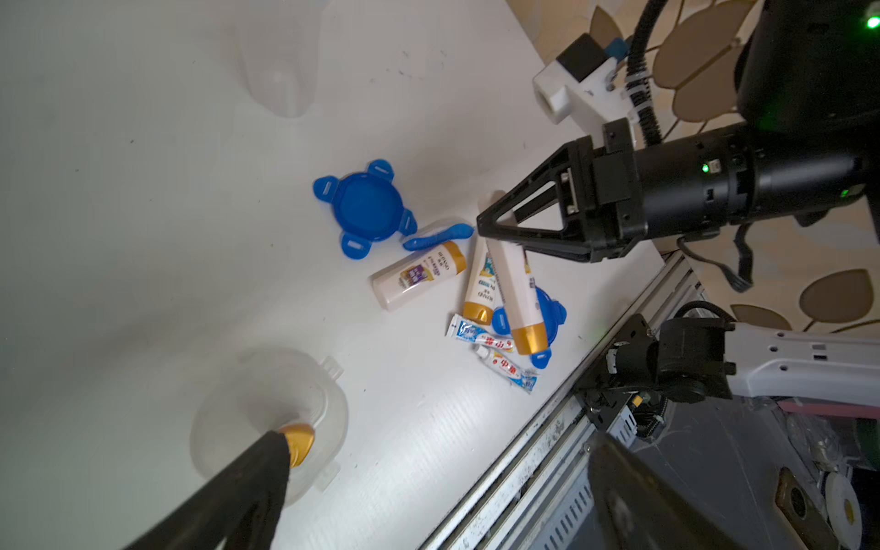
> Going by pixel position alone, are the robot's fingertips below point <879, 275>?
yes
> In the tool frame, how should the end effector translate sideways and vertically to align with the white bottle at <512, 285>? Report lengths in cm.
6.1 right and 3.3 down
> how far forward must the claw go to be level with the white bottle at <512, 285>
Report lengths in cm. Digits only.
15.8
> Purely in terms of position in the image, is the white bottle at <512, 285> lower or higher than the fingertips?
higher
